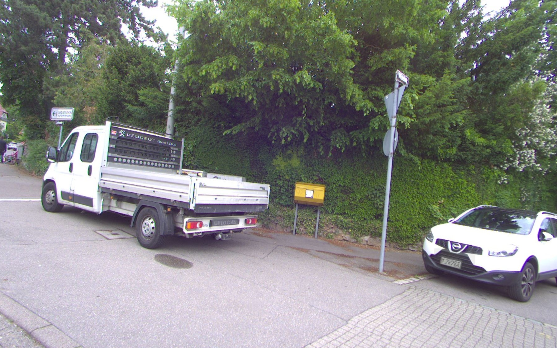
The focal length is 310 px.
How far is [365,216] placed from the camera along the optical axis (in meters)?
8.84

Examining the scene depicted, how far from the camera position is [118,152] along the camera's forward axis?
6606 mm

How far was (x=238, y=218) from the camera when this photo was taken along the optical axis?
20.0 ft

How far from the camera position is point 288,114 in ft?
27.4

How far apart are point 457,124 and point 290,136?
478 centimetres

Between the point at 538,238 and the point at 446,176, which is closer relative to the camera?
the point at 538,238

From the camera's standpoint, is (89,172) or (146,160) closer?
(89,172)

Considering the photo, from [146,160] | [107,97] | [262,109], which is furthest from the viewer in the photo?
[107,97]

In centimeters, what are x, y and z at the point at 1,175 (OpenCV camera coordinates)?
(-1249, 6, 1387)

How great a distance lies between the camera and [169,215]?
210 inches

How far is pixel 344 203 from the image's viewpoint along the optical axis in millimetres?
8880

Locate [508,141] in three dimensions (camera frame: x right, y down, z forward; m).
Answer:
(6.93, -0.95, 9.25)

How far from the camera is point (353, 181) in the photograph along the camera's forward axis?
8892 mm

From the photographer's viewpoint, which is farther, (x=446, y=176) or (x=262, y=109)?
(x=446, y=176)

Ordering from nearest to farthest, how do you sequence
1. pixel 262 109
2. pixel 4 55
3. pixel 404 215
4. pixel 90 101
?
pixel 262 109, pixel 404 215, pixel 90 101, pixel 4 55

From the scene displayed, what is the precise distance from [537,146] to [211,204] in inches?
424

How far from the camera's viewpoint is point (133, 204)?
6326 millimetres

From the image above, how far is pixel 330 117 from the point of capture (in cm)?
830

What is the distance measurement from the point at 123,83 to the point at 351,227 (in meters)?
8.62

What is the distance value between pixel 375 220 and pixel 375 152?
1.93 m

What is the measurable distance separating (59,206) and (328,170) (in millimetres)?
7027

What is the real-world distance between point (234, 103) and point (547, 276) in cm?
794

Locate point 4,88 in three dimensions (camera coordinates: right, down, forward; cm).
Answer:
(-1404, -419, 1588)
